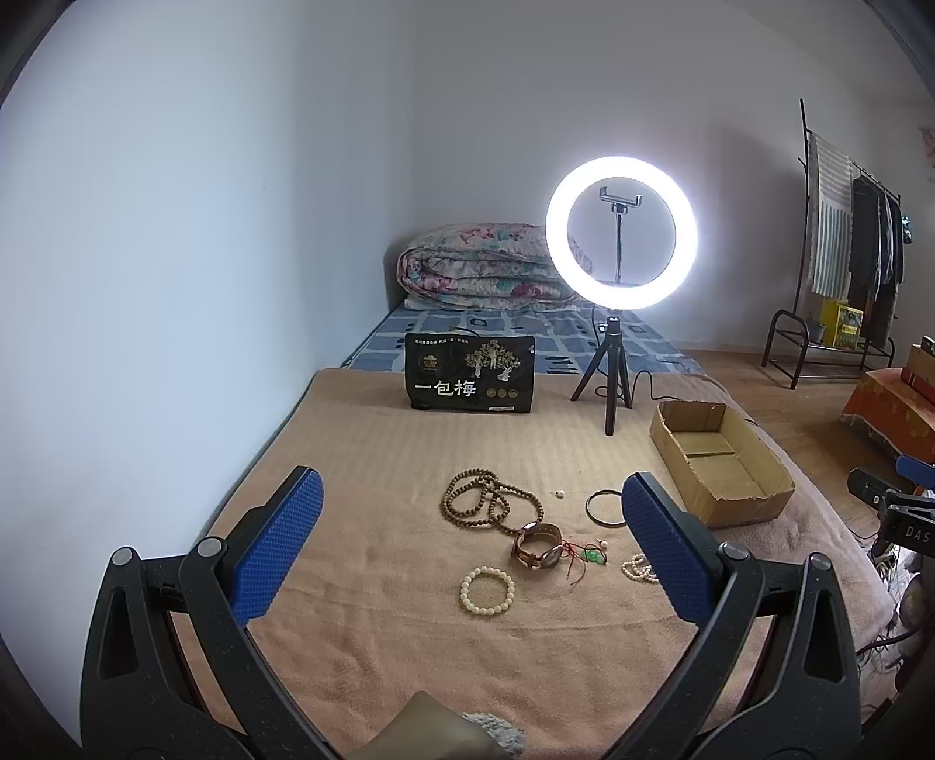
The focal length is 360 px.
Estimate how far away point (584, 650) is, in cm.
25.5
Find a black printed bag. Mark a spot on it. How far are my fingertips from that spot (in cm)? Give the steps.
Where the fingertips would meet: at (467, 462), depth ≈ 13.1 cm
Black printed bag: at (471, 380), depth ≈ 65.9 cm
Ahead = object depth - fingertip depth = 65.9 - 13.1 = 52.8 cm
Right of the fingertips ≈ 0.6 cm
Down from the fingertips ≈ -1.3 cm
Distance = √(ahead² + right² + down²) = √(52.8² + 0.6² + (-1.3)²) = 52.8 cm
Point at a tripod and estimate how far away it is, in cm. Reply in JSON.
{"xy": [614, 380], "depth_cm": 60.9}
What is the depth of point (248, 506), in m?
0.412
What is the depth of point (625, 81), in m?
1.303
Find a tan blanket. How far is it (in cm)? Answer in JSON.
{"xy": [380, 456], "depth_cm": 54.5}
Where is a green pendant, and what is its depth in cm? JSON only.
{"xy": [588, 556], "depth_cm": 36.5}
